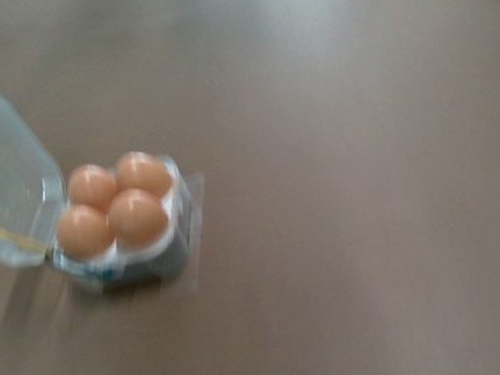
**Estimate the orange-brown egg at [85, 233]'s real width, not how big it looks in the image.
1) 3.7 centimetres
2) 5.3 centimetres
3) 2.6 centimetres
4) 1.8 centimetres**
1

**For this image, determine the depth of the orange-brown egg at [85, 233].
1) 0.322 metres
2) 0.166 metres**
1

